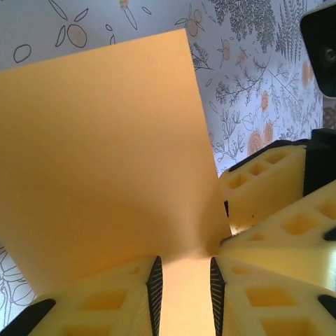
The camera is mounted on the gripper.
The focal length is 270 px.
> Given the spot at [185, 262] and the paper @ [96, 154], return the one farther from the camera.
spot at [185, 262]
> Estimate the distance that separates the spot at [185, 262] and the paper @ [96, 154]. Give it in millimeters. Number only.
53
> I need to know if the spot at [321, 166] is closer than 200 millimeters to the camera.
yes
